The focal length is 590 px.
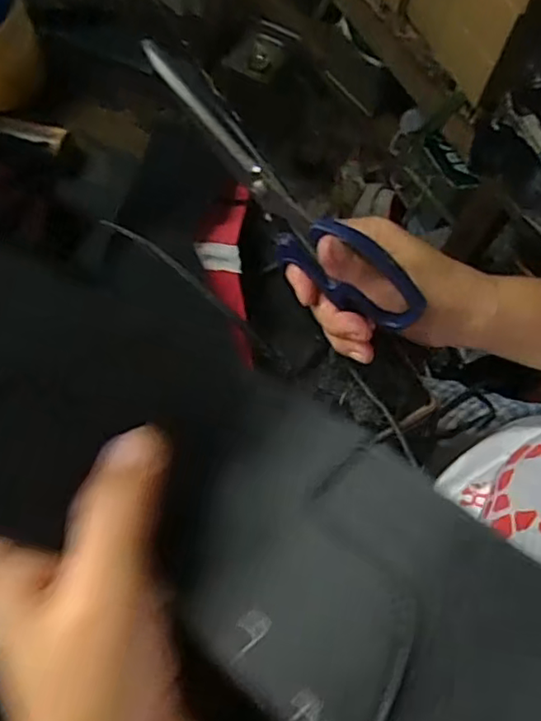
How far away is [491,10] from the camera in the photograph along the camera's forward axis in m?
0.81

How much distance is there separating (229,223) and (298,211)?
3.13 inches

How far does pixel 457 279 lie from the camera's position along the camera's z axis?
333 millimetres

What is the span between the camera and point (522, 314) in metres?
0.34

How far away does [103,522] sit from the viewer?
0.17 metres

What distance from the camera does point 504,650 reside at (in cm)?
16.2

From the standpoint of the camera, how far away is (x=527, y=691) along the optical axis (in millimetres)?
156

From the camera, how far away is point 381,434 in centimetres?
37.8

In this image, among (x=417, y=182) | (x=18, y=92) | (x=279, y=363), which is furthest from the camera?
(x=417, y=182)

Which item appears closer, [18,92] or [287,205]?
[287,205]

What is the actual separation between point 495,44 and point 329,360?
0.68 m

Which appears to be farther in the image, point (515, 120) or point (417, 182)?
point (417, 182)

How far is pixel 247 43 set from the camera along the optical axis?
126.3 centimetres

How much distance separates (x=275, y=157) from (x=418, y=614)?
4.503ft

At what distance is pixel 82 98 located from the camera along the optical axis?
19.49 inches

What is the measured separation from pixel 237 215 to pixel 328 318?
0.323ft

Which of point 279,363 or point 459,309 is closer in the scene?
point 459,309

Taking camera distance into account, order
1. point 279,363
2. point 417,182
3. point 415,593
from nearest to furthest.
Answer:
point 415,593, point 279,363, point 417,182

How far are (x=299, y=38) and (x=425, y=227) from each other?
0.54 meters

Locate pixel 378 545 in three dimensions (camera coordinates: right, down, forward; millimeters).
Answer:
(34, 59, 181)

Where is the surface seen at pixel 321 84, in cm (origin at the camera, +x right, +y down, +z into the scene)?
(11.0, -57.3, 128.5)

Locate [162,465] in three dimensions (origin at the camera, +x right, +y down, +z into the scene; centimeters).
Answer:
(-3.4, 3.5, 18.8)

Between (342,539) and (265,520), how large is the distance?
0.03 meters
